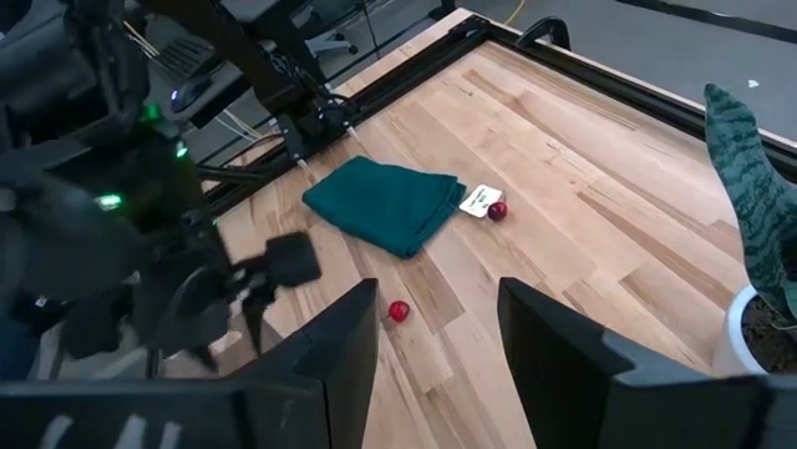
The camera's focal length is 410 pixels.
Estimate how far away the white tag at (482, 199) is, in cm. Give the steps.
Actual size ≈ 4.7 cm
Edges: (469, 213), (494, 188)
Apparent size = sqrt((494 - 469)^2 + (213 - 188)^2) = 35 px
Distance from the camera = focal length * actual size / apparent size = 410 * 4.7 / 35 = 55.1 cm
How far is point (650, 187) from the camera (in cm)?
43.2
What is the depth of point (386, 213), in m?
0.560
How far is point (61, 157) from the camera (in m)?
0.204
